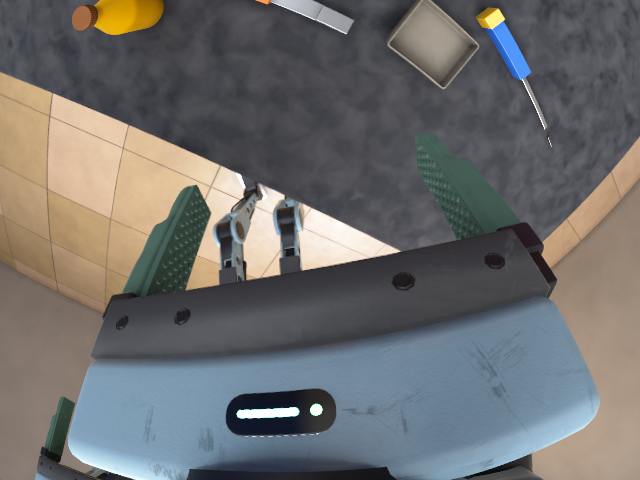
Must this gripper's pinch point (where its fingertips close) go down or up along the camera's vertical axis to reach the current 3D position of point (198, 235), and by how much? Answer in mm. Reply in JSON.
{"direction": "down", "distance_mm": 30}

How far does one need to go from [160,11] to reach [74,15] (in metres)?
0.162

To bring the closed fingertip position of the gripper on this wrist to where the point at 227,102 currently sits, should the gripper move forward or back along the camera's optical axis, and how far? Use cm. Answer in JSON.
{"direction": "forward", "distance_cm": 29.9}

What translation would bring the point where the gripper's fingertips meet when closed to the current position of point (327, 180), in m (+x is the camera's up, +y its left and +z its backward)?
(0.077, -0.021, -0.410)

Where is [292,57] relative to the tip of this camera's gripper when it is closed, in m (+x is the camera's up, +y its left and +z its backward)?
(0.242, 0.034, -0.258)

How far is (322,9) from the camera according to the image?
0.344m

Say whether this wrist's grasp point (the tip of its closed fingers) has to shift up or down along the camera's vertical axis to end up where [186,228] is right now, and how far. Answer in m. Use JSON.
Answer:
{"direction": "down", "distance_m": 0.027}

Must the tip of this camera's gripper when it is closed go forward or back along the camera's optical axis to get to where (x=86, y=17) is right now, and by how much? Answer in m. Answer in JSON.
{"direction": "forward", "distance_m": 0.050}

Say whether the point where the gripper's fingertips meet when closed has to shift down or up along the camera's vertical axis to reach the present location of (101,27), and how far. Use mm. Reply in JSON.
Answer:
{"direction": "up", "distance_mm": 221}

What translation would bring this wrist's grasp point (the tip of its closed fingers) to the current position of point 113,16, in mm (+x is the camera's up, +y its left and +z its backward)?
(231, 236, -87)

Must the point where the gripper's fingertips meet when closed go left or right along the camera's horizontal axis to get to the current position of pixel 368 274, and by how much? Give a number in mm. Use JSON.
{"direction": "right", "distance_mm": 17}

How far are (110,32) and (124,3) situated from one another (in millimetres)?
43

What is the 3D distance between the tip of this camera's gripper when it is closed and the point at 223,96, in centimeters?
38.2

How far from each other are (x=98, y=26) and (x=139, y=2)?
6.6cm

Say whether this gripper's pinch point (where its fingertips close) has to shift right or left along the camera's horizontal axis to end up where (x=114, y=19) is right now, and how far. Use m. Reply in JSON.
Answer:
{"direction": "left", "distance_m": 0.237}

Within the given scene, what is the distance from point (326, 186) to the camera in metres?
0.567

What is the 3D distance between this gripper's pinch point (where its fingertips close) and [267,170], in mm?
410

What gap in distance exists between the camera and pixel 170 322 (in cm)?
6.5

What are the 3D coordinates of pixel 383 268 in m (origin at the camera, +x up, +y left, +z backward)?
(-0.006, -0.013, -0.064)

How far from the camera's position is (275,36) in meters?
0.383
